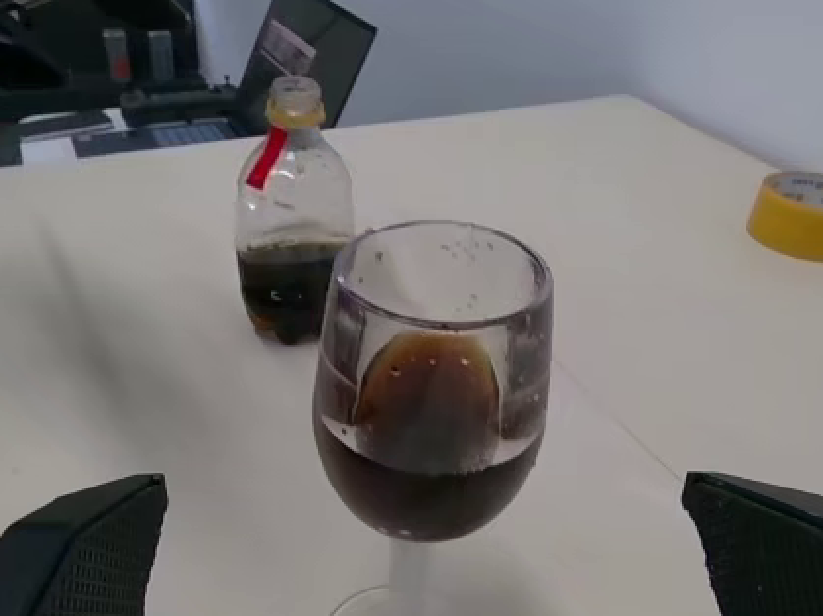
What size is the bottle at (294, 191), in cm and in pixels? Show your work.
Actual size ≈ 15.3 cm
Endpoints: (294, 77), (294, 342)
Size in the image = 342 − 77 = 265 px
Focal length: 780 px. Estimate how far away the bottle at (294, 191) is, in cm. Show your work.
Distance = focal length × actual size ÷ size in the image = 780 × 15.3 ÷ 265 = 45.0 cm
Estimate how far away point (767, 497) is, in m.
0.09
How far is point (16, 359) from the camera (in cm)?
47.3
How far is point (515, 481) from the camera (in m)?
0.22
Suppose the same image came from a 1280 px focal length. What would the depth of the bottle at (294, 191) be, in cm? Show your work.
Distance = focal length × actual size ÷ size in the image = 1280 × 15.3 ÷ 265 = 73.9 cm
